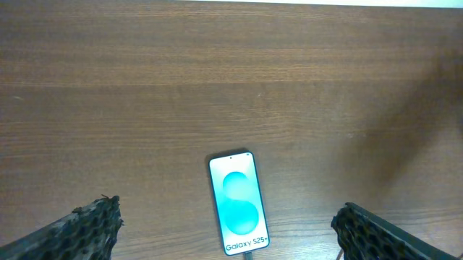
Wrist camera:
Question: How far ahead of the fingertips, along the approach axis, is the phone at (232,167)?
A: 0.088 m B: 0.247 m C: 0.147 m D: 0.415 m
Answer: B

Question: Give me the side offset to the phone, measured from the fingertips. [m]
Answer: 0.001 m right

